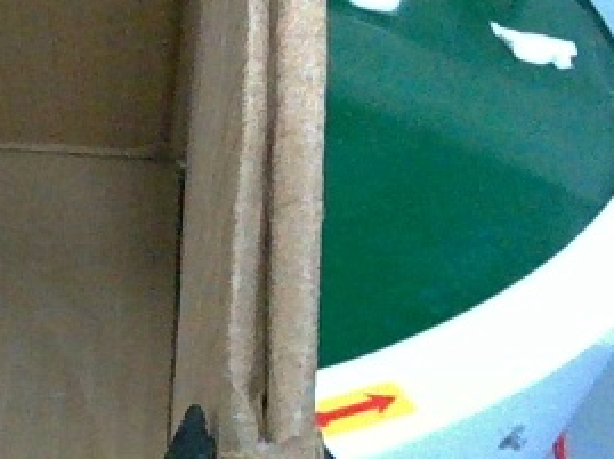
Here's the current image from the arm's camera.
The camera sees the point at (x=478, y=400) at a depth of 0.549 m.
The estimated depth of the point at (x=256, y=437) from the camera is 0.076 m.
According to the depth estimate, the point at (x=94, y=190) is 0.288 m from the camera.
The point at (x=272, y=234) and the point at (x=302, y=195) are 0.005 m apart.
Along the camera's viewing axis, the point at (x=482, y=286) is 0.678 m out.
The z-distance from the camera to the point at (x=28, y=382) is 0.256 m.
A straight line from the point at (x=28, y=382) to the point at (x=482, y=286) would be 0.467 m long.
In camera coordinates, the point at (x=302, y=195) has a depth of 0.088 m.
